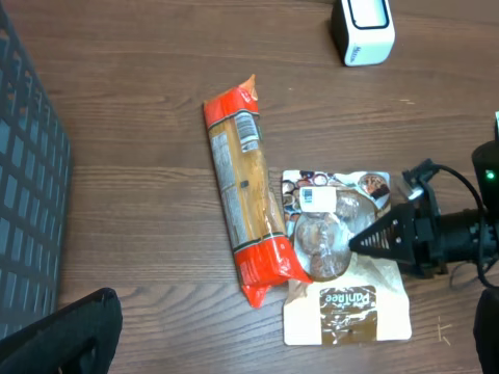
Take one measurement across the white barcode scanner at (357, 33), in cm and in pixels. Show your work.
Actual size ≈ 10.7 cm
Opposite edges: (333, 33), (394, 33)
Size in pixels = 394 − 333 = 61 px
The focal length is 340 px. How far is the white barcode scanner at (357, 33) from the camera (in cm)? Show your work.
Distance = focal length × actual size / size in pixels = 340 × 10.7 / 61 = 59.6 cm
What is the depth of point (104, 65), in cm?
51.6
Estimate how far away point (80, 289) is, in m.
0.39
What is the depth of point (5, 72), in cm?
26.8
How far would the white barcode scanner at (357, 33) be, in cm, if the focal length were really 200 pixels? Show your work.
Distance = focal length × actual size / size in pixels = 200 × 10.7 / 61 = 35.1 cm
